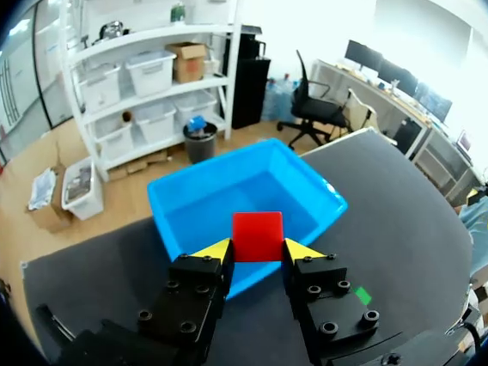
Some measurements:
estimated width of the red cube: 3.5 cm.
range to the red cube: 11.9 cm.
